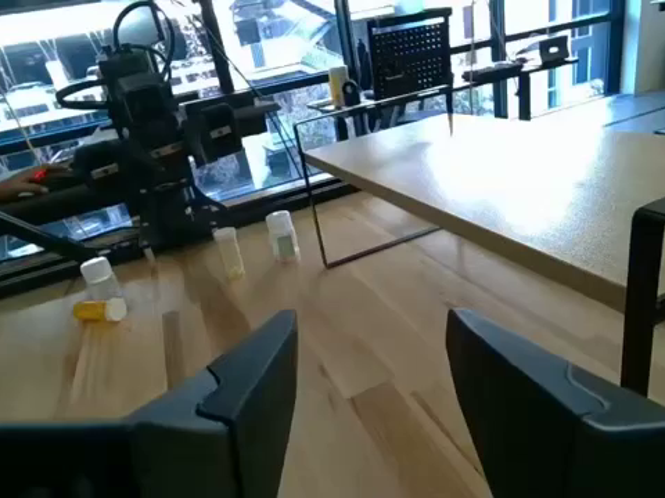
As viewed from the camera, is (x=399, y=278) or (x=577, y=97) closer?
(x=399, y=278)

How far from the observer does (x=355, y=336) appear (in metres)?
0.42

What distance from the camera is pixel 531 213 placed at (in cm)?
24.1

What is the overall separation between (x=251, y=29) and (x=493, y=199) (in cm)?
371.9

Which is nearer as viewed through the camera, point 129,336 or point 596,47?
point 129,336

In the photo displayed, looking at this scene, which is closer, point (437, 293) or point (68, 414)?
point (68, 414)

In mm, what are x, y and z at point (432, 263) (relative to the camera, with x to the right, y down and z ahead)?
(117, 17, 524)

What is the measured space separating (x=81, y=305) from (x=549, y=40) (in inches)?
121.55

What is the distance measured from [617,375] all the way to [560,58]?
3.02 meters

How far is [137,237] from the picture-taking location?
73.7cm

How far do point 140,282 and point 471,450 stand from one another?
491 mm

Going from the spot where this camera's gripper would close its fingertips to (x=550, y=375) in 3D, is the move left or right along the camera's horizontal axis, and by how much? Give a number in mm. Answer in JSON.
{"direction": "right", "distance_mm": 23}

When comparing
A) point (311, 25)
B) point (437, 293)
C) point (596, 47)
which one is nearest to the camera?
point (437, 293)

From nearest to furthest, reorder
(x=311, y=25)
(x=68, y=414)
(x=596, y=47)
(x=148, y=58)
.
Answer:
(x=68, y=414) < (x=148, y=58) < (x=311, y=25) < (x=596, y=47)

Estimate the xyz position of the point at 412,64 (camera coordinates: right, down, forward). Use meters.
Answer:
(0.423, -0.983, 2.373)

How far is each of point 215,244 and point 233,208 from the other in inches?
3.57

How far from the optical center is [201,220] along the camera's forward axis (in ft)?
2.40

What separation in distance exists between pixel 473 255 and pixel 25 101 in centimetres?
351.2

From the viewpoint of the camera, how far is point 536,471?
0.224 feet

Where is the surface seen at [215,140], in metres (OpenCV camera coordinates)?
(-0.151, -0.140, 0.578)

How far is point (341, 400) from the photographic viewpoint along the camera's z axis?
1.144ft

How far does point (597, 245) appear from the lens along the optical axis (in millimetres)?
197

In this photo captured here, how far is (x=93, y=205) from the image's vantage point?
997mm

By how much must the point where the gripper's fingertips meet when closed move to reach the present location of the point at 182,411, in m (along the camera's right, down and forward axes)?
(-0.032, 0.003, -0.049)

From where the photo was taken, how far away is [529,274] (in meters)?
0.47

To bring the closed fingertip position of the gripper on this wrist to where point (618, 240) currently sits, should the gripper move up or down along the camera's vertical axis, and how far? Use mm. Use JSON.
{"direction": "up", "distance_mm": 22}

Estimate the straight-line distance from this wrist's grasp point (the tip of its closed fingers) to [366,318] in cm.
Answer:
34.1
